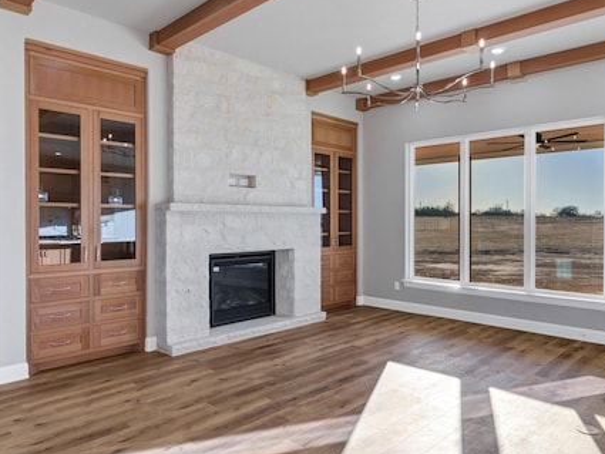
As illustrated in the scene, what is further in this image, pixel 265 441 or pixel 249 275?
pixel 249 275

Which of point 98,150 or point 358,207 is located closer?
point 98,150

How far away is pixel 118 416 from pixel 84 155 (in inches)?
96.9

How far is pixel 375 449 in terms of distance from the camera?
2.56m

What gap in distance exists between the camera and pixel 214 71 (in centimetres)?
514

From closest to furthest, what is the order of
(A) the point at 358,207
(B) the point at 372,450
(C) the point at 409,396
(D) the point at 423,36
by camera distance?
(B) the point at 372,450
(C) the point at 409,396
(D) the point at 423,36
(A) the point at 358,207

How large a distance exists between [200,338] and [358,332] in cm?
181

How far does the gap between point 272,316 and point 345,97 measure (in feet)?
11.2

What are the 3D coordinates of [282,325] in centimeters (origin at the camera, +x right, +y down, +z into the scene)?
(-23, 122, 553)

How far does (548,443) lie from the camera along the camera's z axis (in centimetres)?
251

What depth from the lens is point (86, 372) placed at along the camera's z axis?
4.16 meters

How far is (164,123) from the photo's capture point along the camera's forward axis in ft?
16.1

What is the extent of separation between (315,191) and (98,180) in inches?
115

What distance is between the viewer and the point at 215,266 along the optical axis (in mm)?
5295

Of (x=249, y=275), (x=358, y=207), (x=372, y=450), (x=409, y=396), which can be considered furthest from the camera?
(x=358, y=207)

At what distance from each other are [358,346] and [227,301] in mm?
1724

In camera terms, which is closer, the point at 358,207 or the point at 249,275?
the point at 249,275

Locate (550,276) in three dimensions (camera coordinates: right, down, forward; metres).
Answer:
(2.97, 0.60, 5.02)

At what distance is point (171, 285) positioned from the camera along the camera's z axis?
4720 millimetres

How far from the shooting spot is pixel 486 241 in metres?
5.67

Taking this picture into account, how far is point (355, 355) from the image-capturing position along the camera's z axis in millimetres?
4413

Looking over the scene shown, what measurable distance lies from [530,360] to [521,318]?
1.24 metres

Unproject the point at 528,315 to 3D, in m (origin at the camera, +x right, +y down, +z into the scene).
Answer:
(2.75, 1.07, 5.10)
